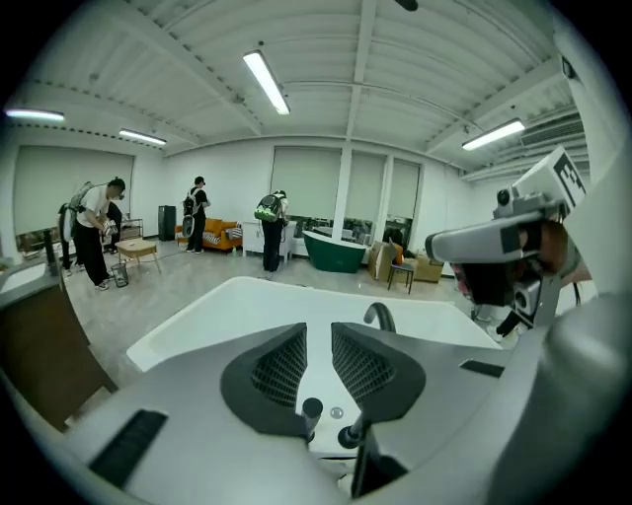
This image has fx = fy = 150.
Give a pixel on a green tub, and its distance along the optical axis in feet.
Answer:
(341, 250), 8.2 feet
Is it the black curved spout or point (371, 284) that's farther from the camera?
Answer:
point (371, 284)
